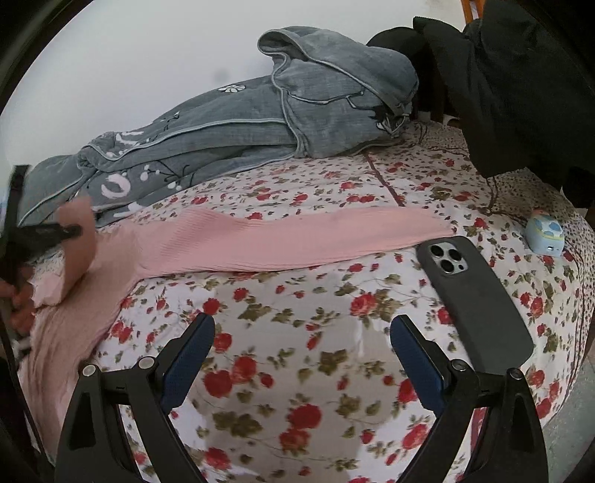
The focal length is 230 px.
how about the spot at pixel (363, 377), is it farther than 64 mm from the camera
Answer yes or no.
yes
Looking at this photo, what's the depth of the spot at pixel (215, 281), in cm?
22 cm
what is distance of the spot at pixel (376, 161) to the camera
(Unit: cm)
42 cm
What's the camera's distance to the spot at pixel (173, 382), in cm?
6 cm
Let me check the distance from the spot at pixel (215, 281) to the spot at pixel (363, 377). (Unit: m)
0.16 m
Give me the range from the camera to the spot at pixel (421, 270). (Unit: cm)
18 cm
